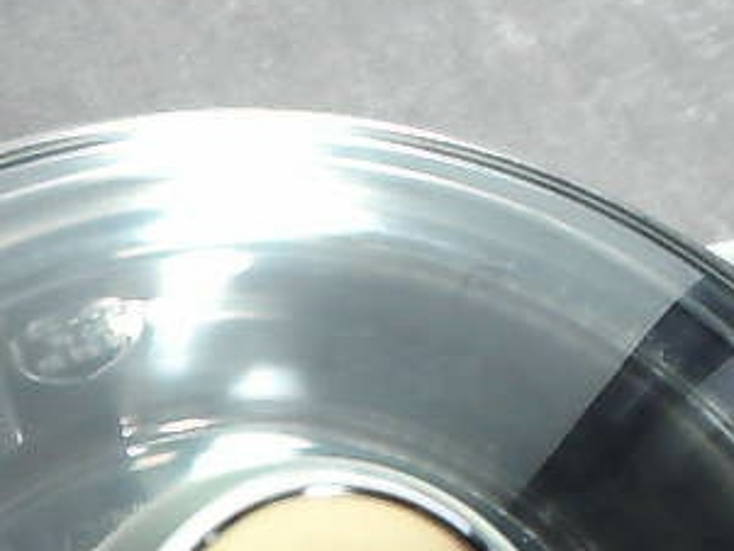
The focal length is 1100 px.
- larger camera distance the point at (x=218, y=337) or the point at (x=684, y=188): the point at (x=684, y=188)
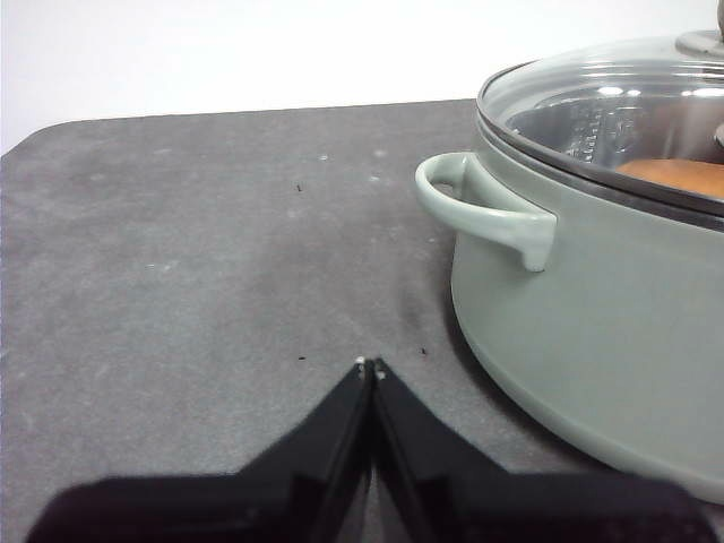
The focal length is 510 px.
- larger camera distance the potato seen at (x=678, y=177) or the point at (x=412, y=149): the point at (x=412, y=149)
